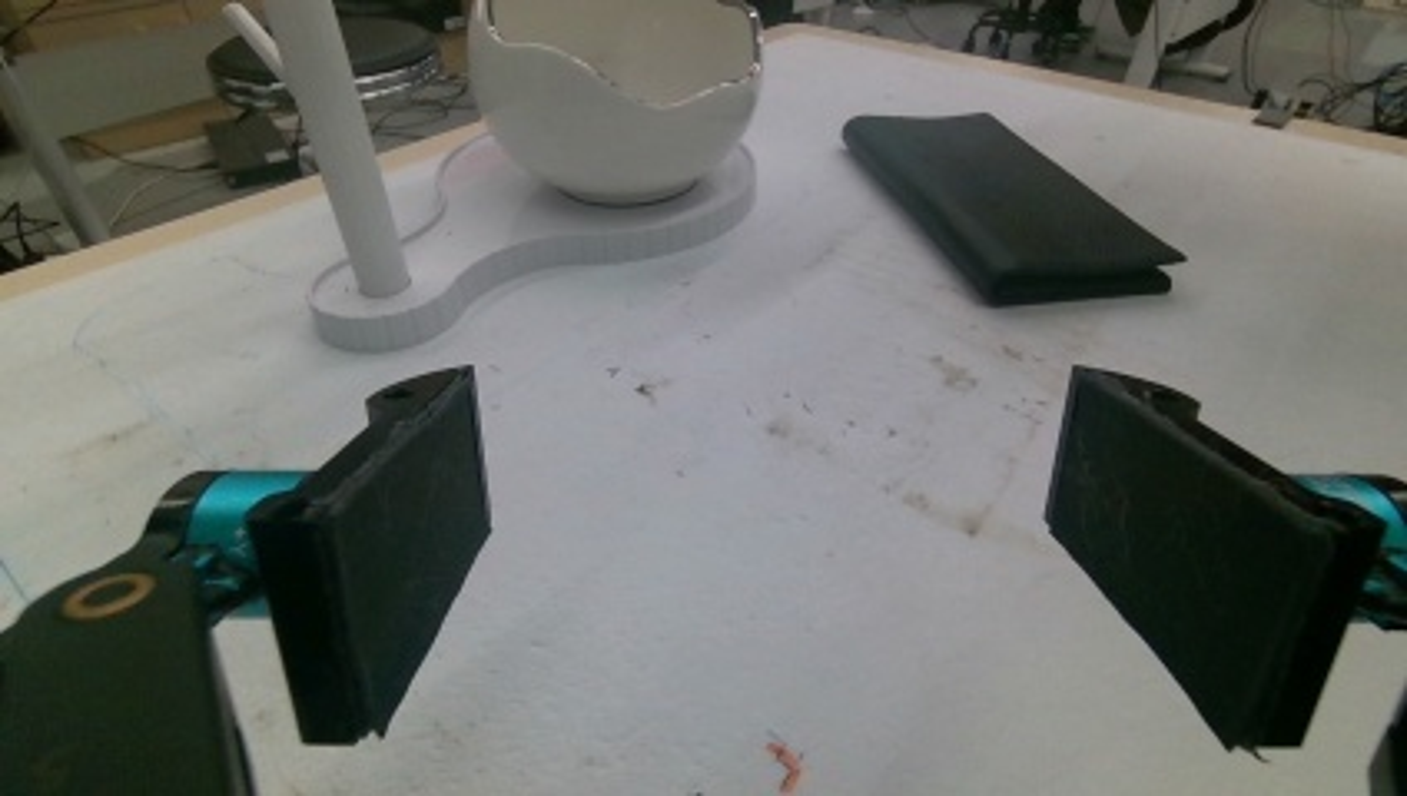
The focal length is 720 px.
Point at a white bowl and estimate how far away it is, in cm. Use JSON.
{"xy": [559, 91], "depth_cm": 29.0}
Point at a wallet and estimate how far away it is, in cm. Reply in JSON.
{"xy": [1043, 243], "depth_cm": 31.4}
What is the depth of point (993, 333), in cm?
29.3
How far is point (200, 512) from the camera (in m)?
0.07
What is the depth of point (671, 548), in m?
0.21
